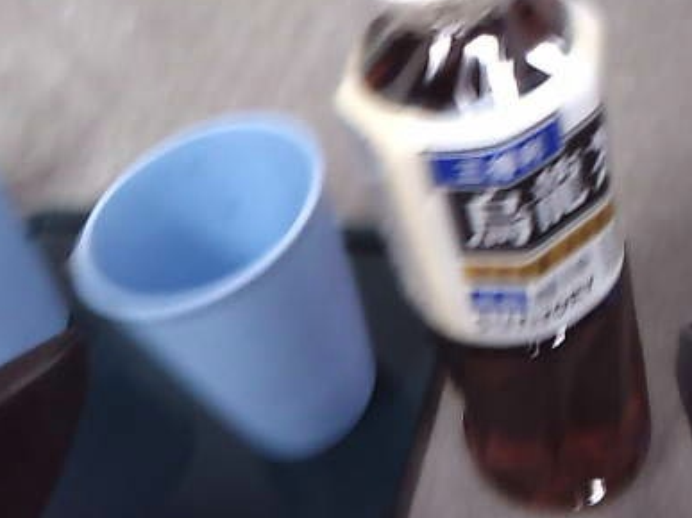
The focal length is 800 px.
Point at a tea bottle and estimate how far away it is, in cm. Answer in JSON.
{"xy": [508, 199], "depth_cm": 17.4}
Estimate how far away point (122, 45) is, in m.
0.588
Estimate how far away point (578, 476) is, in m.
0.255
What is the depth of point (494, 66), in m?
0.163
